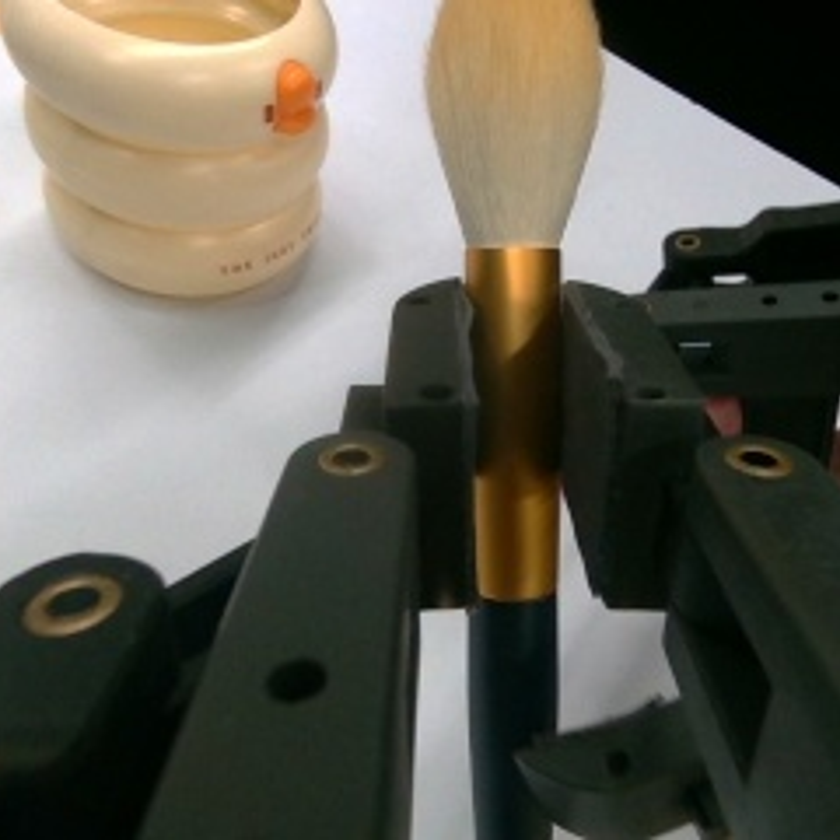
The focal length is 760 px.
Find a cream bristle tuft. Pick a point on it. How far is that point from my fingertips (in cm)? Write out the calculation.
Where the fingertips would meet: at (502, 387), depth ≈ 10.8 cm
Cream bristle tuft: at (516, 47), depth ≈ 8.8 cm
Forward = object depth - fingertip depth = 8.8 - 10.8 = -2.0 cm
Right of the fingertips ≈ 0.1 cm
Down from the fingertips ≈ -3.9 cm
Straight-line distance = √(forward² + right² + down²) = √((-2.0)² + 0.1² + (-3.9)²) = 4.4 cm
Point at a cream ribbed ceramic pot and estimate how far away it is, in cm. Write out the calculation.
Location: (176, 127)
Opposite edges: (36, 148), (323, 148)
Span in pixels = 323 - 36 = 287 px
Physical span ≈ 9.2 cm
Distance = focal length × physical span / span in pixels = 760 × 9.2 / 287 = 24.4 cm
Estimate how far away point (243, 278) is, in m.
0.28
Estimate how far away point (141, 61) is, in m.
0.21
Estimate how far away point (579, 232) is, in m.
0.37
